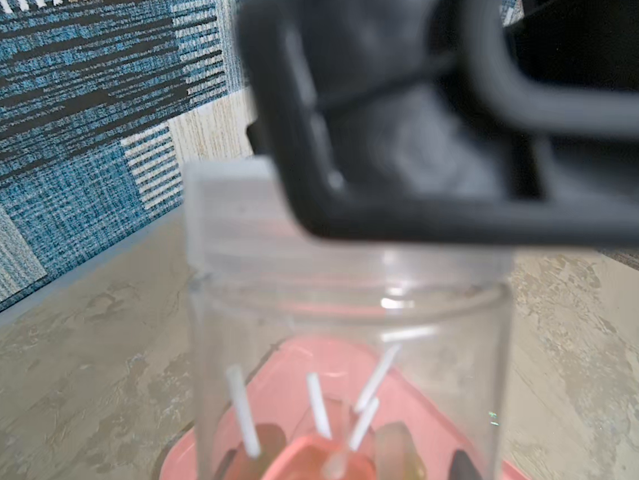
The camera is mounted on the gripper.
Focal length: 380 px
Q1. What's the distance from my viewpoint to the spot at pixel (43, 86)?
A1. ~42.2 centimeters.

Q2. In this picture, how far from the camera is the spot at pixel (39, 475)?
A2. ~33.1 centimeters.

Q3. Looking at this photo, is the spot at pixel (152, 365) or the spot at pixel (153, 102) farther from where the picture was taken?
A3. The spot at pixel (153, 102).

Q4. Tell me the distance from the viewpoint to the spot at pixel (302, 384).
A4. ~6.4 centimeters.

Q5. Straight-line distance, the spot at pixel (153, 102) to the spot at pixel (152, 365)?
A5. ~31.4 centimeters.

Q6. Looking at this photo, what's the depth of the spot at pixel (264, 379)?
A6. ~6.5 centimeters.

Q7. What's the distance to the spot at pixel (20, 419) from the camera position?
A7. ~36.4 centimeters.

